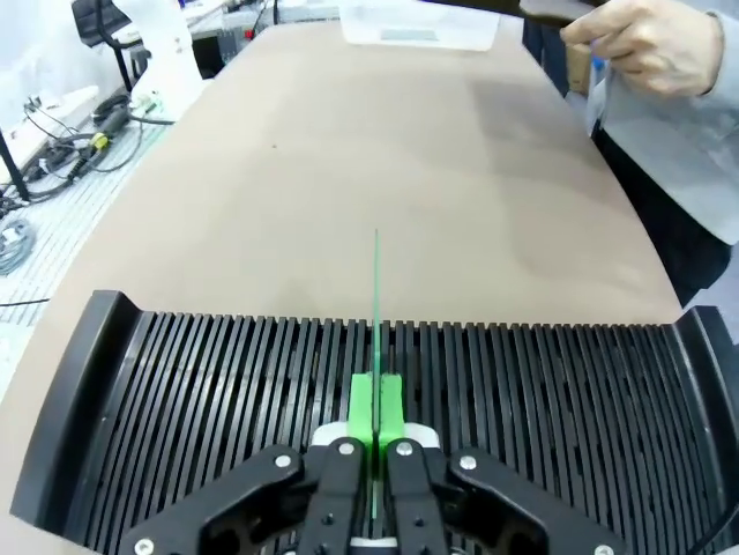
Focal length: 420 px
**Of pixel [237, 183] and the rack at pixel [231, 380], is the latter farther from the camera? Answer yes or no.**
no

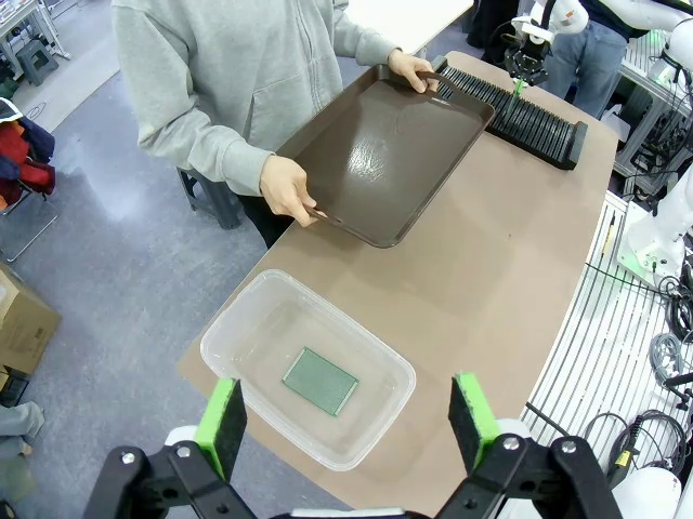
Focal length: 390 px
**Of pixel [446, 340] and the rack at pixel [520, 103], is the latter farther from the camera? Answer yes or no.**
yes

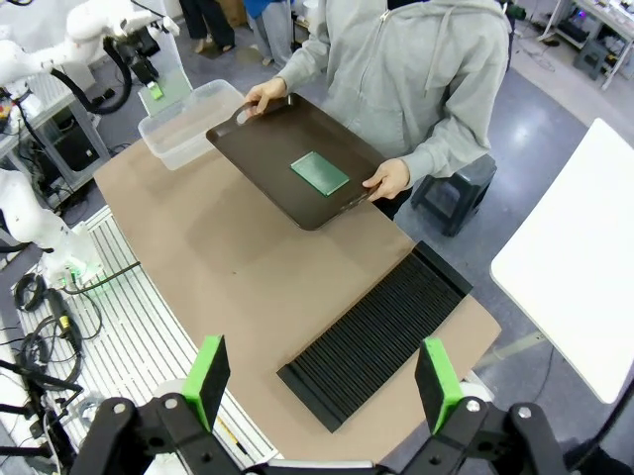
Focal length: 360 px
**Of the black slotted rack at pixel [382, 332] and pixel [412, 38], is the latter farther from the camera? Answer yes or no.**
no

